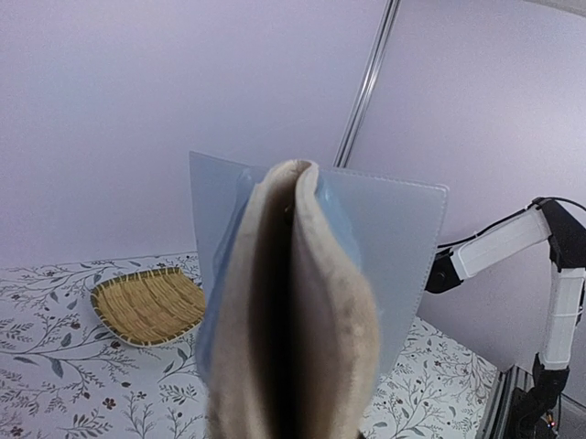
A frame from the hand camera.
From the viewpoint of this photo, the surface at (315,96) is 78.2 centimeters away.
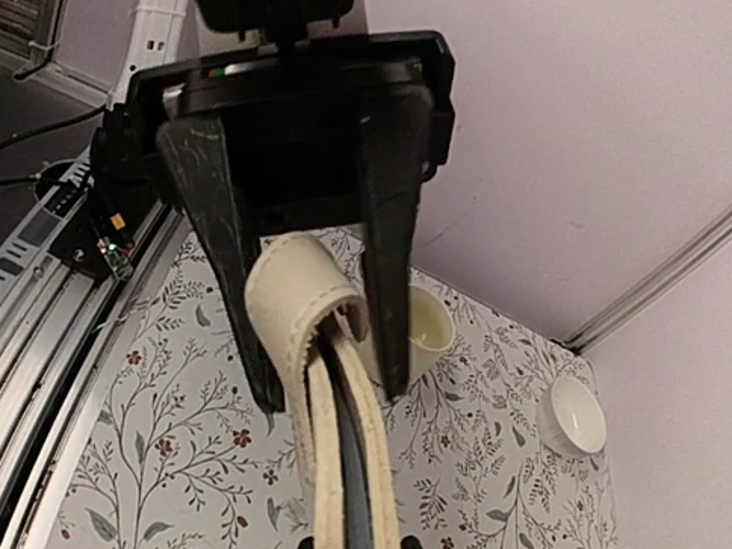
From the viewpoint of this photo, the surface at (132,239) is 51.7 centimeters away.
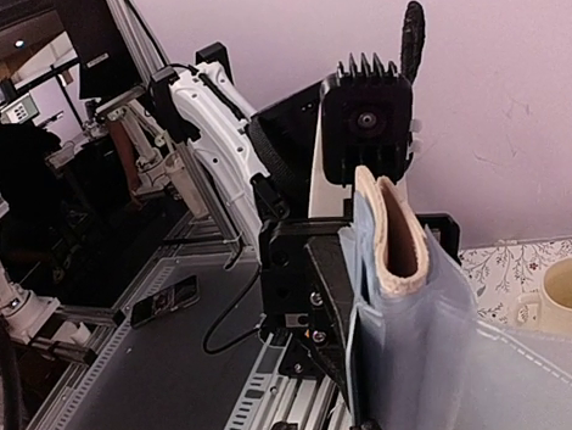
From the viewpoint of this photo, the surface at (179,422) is 54.8 centimeters away.
